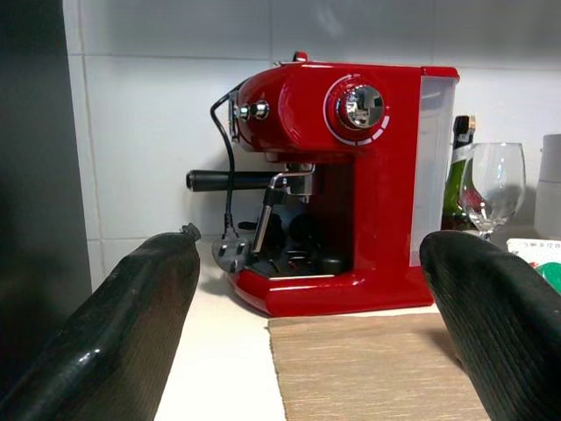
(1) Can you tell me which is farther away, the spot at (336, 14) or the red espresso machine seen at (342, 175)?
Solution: Looks like the spot at (336, 14).
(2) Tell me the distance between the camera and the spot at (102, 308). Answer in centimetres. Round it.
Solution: Roughly 6 centimeters.
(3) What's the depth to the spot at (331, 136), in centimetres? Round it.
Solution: Approximately 35 centimeters.
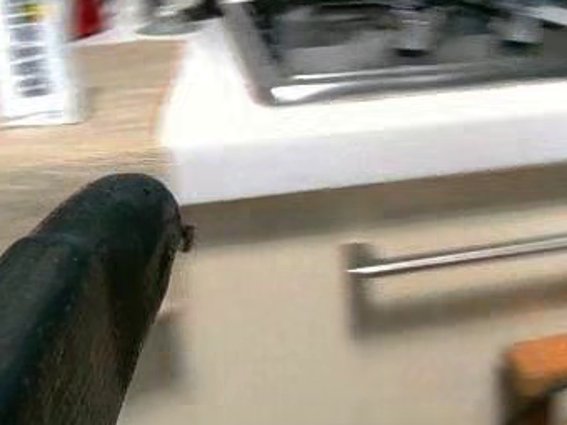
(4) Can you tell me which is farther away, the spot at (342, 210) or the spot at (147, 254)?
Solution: Looks like the spot at (342, 210).
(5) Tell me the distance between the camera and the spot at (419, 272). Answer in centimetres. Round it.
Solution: Roughly 37 centimeters.
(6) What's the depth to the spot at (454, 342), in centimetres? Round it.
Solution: Approximately 41 centimeters.
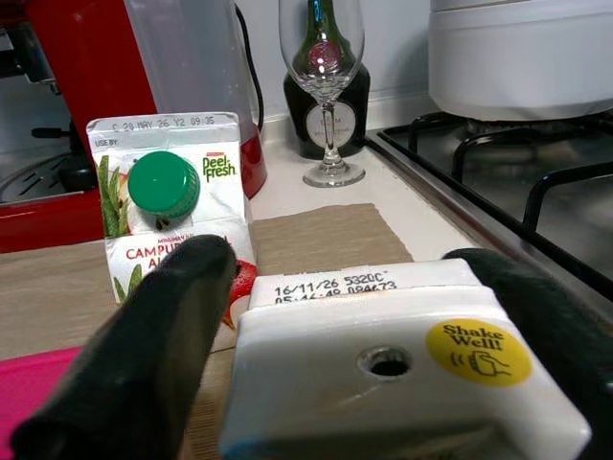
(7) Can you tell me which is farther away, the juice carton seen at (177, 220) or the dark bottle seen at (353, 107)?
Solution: Looks like the dark bottle.
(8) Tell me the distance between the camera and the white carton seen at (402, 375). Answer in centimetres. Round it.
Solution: Roughly 6 centimeters.
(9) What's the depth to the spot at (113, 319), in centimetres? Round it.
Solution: Approximately 6 centimeters.
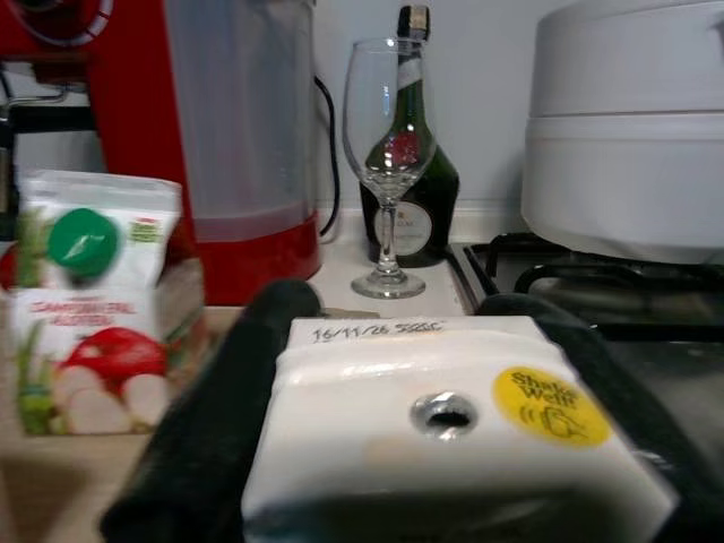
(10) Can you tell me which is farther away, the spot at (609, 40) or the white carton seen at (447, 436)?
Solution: Looks like the spot at (609, 40).
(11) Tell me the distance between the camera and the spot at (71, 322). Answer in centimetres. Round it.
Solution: Roughly 17 centimeters.
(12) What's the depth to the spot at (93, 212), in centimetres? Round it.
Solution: Approximately 17 centimeters.
